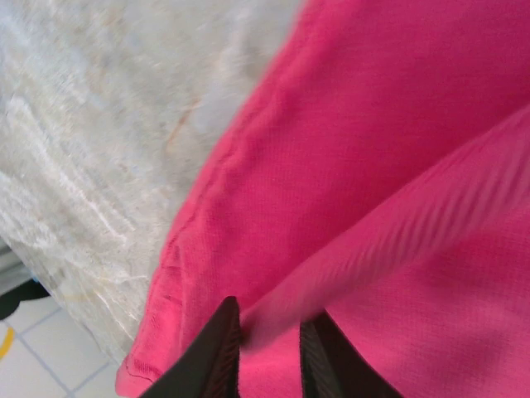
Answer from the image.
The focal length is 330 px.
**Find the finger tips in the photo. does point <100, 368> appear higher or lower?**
Lower

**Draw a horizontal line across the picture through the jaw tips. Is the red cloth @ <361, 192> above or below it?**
Above

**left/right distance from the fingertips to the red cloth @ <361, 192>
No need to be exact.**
Right 3 centimeters

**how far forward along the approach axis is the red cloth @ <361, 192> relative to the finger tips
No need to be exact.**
Approximately 2 centimeters

